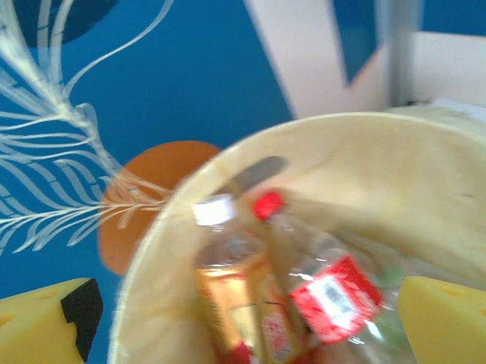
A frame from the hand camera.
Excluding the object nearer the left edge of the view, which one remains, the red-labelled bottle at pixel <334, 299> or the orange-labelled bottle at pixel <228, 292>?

The red-labelled bottle.

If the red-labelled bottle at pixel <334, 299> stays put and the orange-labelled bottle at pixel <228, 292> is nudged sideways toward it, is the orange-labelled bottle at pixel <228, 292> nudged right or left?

Right.

